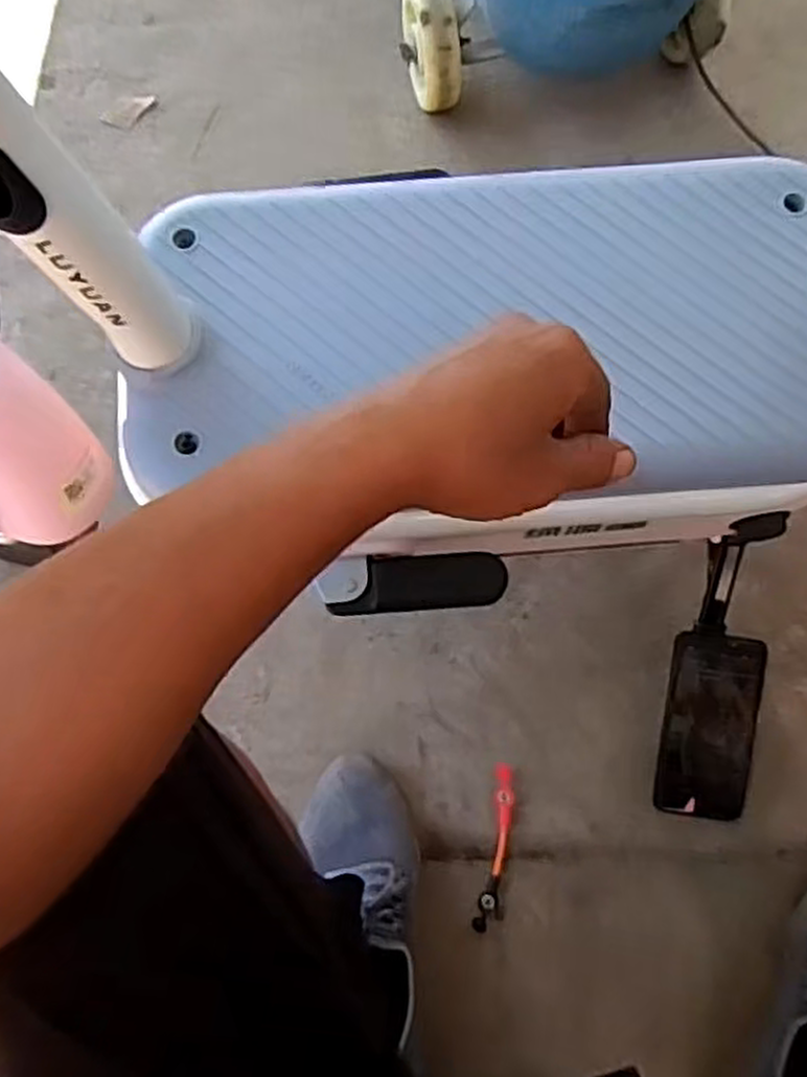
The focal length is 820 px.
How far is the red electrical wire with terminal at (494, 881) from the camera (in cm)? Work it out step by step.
Edge pixels: (509, 764), (482, 933)
Actual size across the view ≈ 15.7 cm
Size in the image = √((509 − 482)² + (933 − 764)²) = 171 px
Depth = focal length × actual size ÷ size in the image = 820 × 15.7 ÷ 171 = 75.3 cm
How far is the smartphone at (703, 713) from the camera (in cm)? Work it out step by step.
Edge pixels: (723, 633), (695, 818)
Actual size across the view ≈ 17.1 cm
Size in the image = √((723 − 695)² + (818 − 633)²) = 187 px
Depth = focal length × actual size ÷ size in the image = 820 × 17.1 ÷ 187 = 75.0 cm
